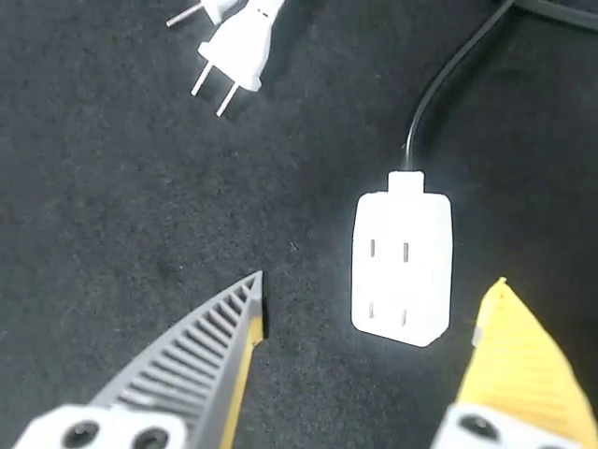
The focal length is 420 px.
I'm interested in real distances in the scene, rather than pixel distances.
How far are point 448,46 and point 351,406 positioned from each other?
0.14 metres

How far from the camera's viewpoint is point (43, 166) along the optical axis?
174 millimetres

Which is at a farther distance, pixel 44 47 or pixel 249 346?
pixel 44 47

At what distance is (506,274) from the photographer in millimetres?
160

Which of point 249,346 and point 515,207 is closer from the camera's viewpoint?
point 249,346

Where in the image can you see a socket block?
(402, 271)

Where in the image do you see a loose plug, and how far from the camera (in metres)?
[238, 51], 0.150 metres

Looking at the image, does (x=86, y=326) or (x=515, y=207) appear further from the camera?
(x=86, y=326)

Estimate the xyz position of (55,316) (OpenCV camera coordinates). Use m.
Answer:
(-0.099, 0.041, 0.181)

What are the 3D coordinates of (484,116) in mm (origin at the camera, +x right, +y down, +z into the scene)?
(71, -37, 155)

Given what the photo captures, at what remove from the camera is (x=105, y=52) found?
0.546ft

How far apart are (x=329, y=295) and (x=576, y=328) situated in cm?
9.3

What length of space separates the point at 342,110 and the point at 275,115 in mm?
26

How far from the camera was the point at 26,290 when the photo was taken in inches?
7.14

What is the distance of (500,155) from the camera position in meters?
0.16

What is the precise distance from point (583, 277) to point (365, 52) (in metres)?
0.12

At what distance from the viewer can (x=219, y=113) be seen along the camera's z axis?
0.16 metres

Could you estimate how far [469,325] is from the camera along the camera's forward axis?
16.3cm

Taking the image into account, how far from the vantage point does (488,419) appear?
0.237 feet
